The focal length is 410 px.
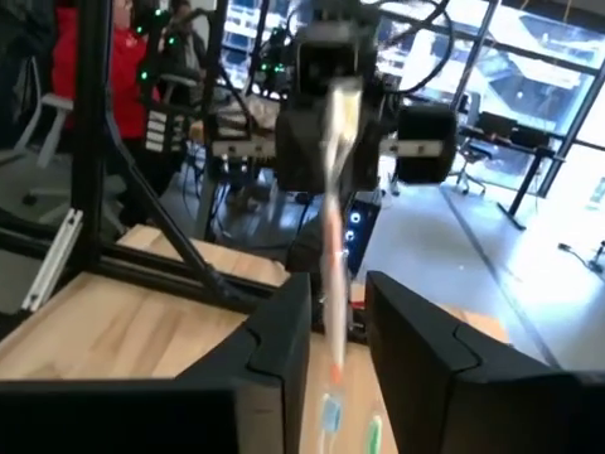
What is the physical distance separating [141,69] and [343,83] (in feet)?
5.372

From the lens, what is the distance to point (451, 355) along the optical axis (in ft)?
0.211

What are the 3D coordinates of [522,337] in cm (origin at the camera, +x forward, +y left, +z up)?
(223.4, -120.5, -60.3)

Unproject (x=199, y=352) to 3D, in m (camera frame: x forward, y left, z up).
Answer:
(0.564, 0.141, -0.171)

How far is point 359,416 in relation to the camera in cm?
53.1

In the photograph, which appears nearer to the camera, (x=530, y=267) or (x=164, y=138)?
(x=164, y=138)

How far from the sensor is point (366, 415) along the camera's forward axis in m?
0.533

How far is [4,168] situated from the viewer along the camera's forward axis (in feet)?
8.226

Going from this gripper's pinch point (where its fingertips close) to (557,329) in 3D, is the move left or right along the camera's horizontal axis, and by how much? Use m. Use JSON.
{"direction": "right", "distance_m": 1.485}

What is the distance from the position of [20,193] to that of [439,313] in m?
2.750

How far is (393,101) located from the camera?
28.5 centimetres

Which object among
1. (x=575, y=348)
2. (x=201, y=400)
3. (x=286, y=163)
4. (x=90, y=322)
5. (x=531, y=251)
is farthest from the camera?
(x=531, y=251)

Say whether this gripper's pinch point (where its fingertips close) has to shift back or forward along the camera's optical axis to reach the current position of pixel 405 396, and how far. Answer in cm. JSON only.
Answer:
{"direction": "back", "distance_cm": 3.0}

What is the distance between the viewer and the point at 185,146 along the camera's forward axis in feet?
5.789

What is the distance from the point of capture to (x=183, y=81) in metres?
1.755

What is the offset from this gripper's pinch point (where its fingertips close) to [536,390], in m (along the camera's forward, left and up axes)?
(-0.066, -0.014, 0.000)

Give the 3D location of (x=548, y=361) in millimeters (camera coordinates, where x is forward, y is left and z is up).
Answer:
(2096, -1269, -691)

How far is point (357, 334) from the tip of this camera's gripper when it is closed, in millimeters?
572

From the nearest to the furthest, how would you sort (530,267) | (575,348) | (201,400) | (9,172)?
(201,400) < (575,348) < (9,172) < (530,267)

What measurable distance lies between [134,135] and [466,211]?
120.35 inches

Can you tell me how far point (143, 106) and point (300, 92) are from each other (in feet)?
5.310

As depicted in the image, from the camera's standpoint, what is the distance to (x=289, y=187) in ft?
0.945

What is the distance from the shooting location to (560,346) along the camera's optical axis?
224.6cm

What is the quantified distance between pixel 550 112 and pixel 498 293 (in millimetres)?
2549

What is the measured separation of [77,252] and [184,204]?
5.270ft

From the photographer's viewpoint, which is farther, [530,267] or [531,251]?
[531,251]

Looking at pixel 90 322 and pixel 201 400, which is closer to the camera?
pixel 201 400
